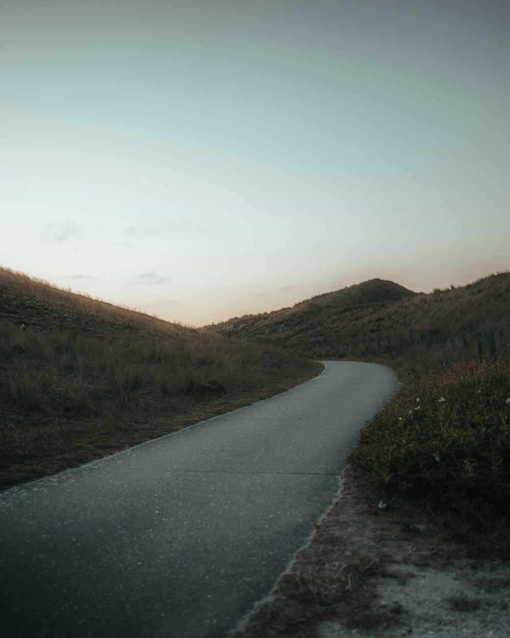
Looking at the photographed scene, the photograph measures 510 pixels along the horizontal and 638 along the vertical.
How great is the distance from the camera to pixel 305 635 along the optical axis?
270 centimetres

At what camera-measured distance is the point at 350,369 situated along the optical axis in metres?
24.1

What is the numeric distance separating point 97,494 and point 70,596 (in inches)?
83.3

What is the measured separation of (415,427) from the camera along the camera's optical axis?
5.93m

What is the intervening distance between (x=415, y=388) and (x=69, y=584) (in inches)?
322

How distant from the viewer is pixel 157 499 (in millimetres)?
5012

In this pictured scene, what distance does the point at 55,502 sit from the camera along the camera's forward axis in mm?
4977

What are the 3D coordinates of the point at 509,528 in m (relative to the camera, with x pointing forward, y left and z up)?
(3.97, -1.94, -1.60)

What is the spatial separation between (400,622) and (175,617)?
4.05ft

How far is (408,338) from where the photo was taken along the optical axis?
35625 mm

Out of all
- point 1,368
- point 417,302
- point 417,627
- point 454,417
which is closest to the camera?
point 417,627

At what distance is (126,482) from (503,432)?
13.0ft

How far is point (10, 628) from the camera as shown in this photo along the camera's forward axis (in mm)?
2824

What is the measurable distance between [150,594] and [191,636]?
1.71ft

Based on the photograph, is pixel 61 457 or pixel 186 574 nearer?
pixel 186 574

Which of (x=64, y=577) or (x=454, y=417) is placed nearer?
(x=64, y=577)

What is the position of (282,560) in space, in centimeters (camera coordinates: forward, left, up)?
(358, -19, -166)

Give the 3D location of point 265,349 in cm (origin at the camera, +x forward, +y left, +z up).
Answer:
(2697, -57, -157)

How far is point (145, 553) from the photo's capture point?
3756mm

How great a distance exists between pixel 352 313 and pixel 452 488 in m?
61.7

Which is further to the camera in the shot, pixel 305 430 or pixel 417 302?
pixel 417 302

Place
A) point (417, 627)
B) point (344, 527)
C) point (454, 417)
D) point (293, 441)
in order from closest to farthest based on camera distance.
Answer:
point (417, 627) < point (344, 527) < point (454, 417) < point (293, 441)

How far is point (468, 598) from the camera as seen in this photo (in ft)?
9.93
